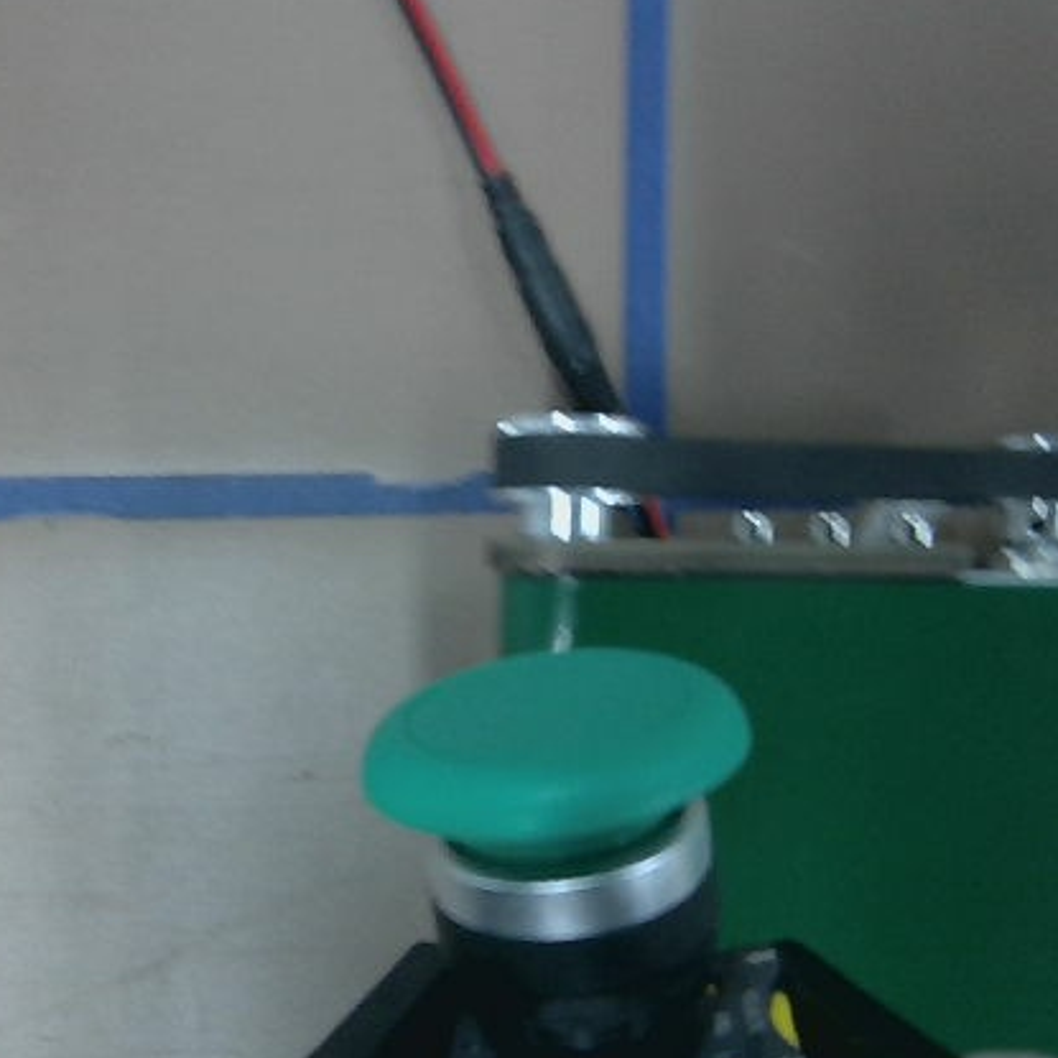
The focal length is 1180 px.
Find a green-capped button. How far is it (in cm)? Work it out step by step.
Position in the image: (539, 758)
Opposite edges: (366, 776), (747, 736)
Size in pixels = √((747 − 366)² + (776 − 736)²) = 383 px
Physical size ≈ 4.2 cm
Distance = focal length × physical size ÷ size in pixels = 1180 × 4.2 ÷ 383 = 12.9 cm
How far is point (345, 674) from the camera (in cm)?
27.0
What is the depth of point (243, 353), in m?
0.27
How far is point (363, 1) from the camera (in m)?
0.27
